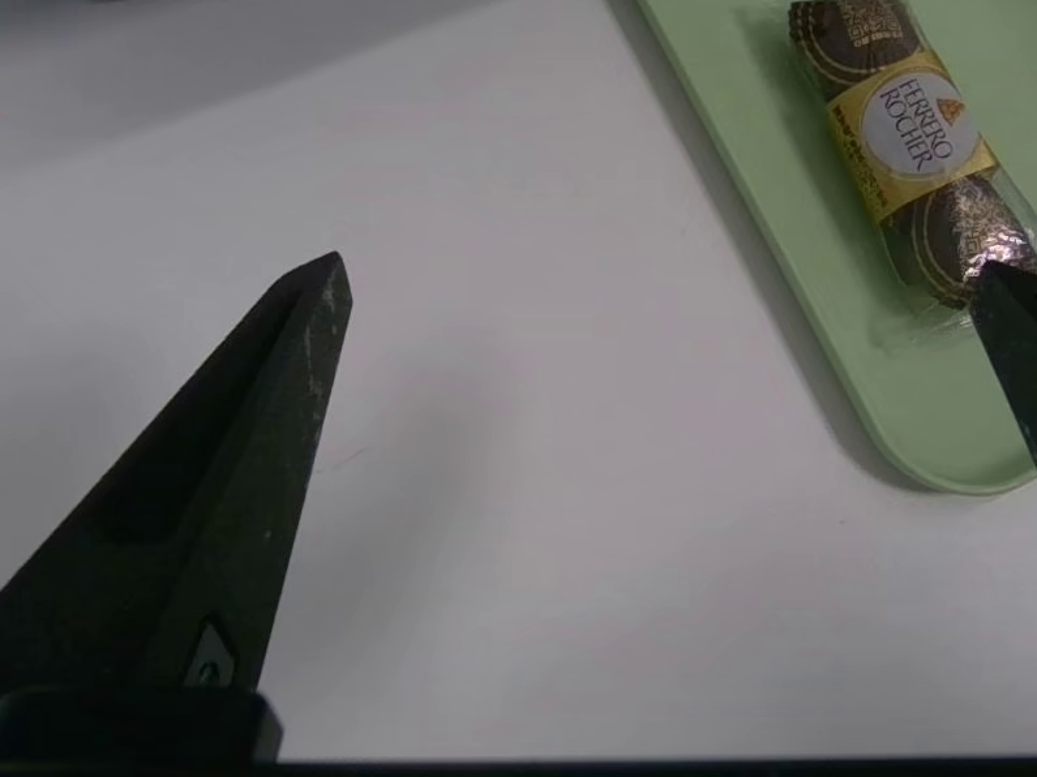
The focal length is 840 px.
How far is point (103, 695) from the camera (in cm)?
5.8
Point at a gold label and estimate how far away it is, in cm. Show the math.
Pixel: (911, 142)
Edges: (878, 73), (934, 189)
Apparent span = sqrt((934 - 878)**2 + (189 - 73)**2) = 129 px
Actual span ~ 4.2 cm
Depth = focal length * actual span / apparent span = 840 * 4.2 / 129 = 27.3 cm
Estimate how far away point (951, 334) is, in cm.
27.6
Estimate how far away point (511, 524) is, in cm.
25.2
